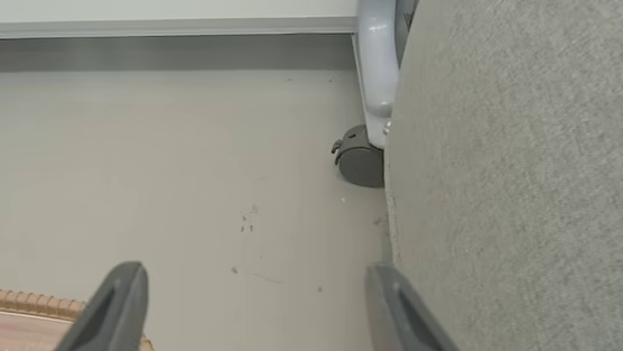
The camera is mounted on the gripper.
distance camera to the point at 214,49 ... 737 millimetres.
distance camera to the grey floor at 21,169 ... 570 millimetres.
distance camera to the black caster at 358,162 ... 555 millimetres.
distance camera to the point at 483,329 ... 197 millimetres.
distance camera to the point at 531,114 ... 203 millimetres.
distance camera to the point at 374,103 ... 557 millimetres.
